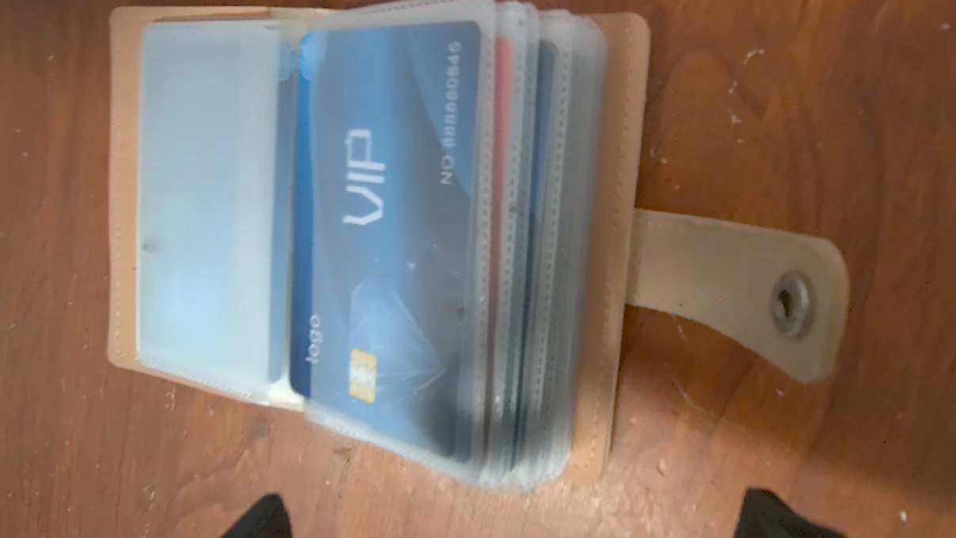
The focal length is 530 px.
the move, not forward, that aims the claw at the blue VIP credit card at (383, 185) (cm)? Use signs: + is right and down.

(-3.1, -4.2)

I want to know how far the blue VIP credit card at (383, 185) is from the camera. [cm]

11.7

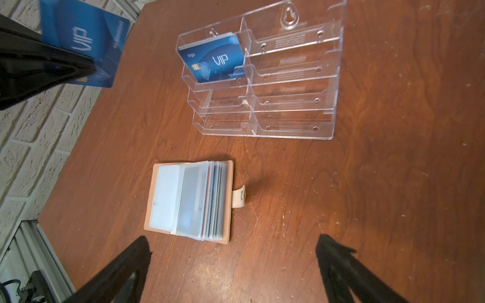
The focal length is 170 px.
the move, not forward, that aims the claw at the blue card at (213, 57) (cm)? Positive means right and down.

(-3.0, -8.8)

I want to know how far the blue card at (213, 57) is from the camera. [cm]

22.2

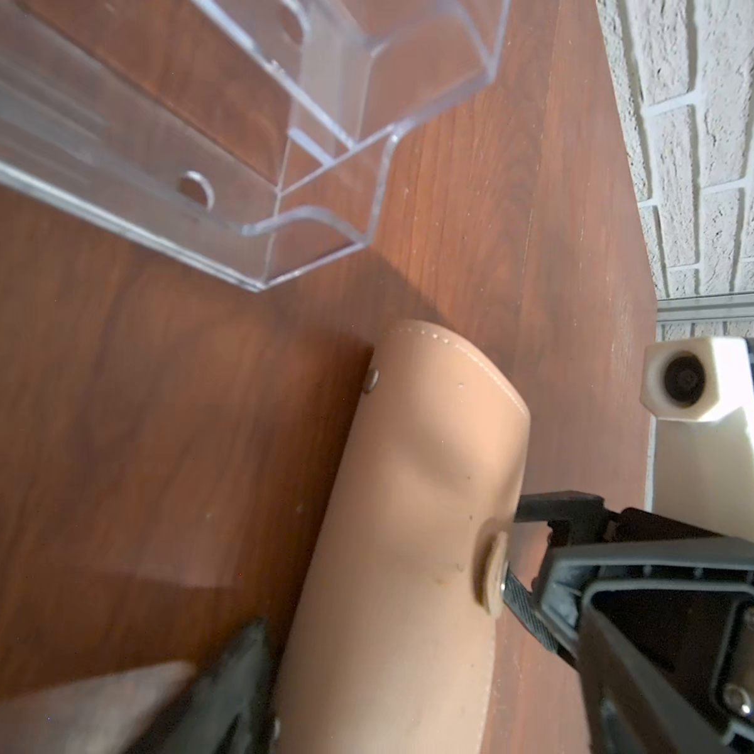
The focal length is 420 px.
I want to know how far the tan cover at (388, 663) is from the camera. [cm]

8.8

